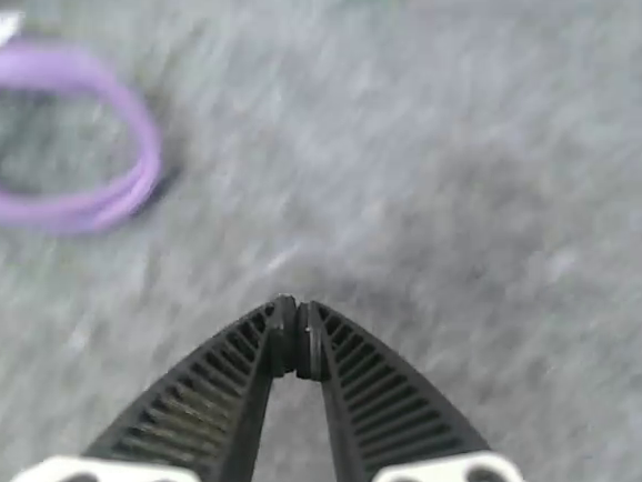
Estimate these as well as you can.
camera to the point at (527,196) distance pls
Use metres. 0.172
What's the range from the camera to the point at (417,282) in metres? 0.159
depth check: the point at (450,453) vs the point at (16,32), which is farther point at (16,32)
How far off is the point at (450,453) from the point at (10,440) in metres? 0.116
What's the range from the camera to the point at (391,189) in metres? 0.164
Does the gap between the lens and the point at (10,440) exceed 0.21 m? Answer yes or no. no
